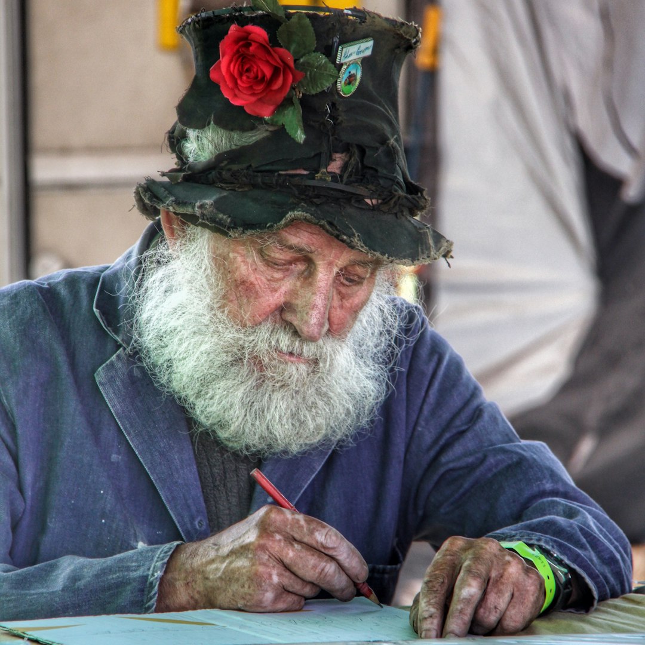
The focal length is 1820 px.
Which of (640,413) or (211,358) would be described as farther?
(640,413)

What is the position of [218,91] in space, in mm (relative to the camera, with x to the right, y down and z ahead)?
(-256, -568, 4488)

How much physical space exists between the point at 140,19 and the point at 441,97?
1.93 meters

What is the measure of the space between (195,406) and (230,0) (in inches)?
183

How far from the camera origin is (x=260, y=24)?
439cm

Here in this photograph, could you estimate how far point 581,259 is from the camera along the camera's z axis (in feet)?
28.8

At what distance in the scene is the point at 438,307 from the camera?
8.91 m

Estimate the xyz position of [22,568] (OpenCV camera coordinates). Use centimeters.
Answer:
(-70, 58, 429)

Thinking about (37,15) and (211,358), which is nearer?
(211,358)

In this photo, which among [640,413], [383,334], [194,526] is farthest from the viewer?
[640,413]

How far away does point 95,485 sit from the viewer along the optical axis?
453 cm

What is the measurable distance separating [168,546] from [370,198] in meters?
1.07

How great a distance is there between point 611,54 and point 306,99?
436 centimetres

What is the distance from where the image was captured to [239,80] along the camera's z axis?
13.8 ft

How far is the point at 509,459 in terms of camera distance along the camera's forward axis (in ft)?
16.1

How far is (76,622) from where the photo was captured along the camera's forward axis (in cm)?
314

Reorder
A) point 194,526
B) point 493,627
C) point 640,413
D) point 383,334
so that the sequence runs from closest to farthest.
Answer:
1. point 493,627
2. point 194,526
3. point 383,334
4. point 640,413

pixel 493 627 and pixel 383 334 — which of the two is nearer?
pixel 493 627

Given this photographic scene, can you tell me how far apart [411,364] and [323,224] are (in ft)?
4.19

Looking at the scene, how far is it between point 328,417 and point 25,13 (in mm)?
5796

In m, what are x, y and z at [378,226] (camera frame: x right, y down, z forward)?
(0.14, -0.24, 4.46)

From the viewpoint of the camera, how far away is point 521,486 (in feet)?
15.6

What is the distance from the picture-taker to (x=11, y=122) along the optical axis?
10070 mm
